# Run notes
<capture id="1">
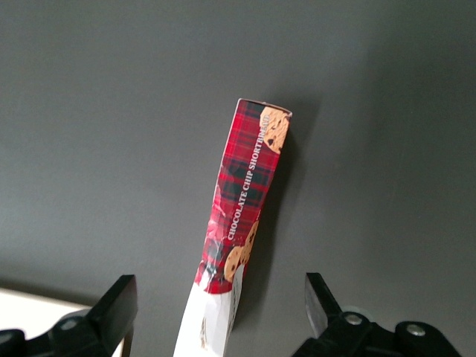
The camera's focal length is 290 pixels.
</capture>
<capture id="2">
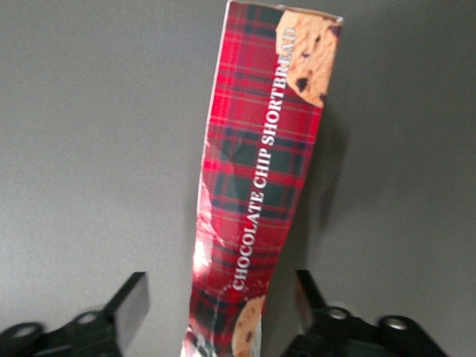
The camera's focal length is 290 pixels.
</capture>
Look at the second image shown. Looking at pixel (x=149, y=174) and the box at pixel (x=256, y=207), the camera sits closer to the box at pixel (x=256, y=207).
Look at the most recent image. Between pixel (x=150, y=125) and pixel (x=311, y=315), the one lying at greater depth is pixel (x=150, y=125).
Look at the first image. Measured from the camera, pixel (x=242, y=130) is 203 millimetres away.
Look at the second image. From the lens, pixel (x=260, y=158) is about 101 millimetres away.
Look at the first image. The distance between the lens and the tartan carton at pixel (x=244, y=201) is 207 millimetres.
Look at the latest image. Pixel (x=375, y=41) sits 167 millimetres from the camera.
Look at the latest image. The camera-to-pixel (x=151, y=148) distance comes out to 182 millimetres.
